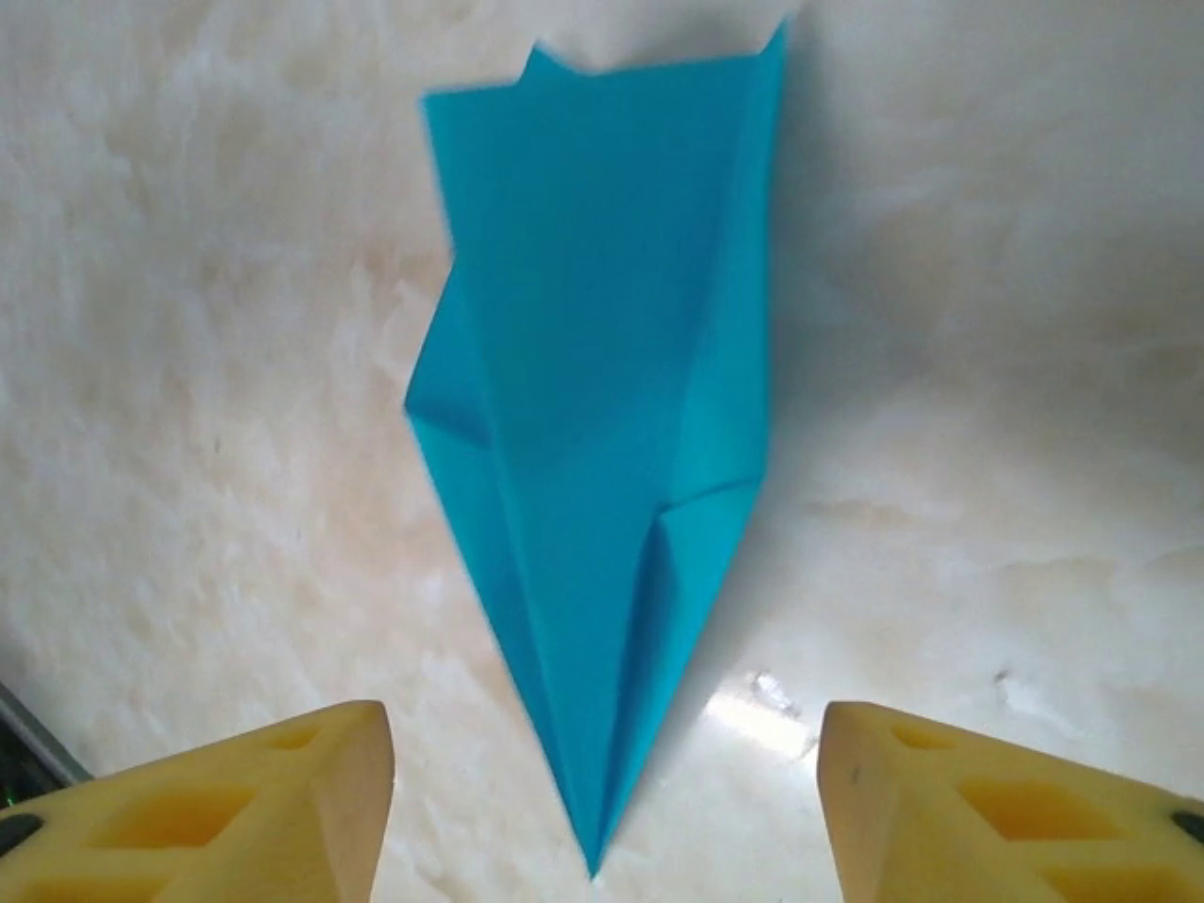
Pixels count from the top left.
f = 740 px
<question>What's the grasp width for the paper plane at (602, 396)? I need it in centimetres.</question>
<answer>That'd be about 7.5 centimetres.</answer>
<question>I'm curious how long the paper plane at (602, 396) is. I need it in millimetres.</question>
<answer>It measures roughly 170 millimetres.</answer>
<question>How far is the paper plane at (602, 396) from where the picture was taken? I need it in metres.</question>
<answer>Around 0.153 metres.</answer>
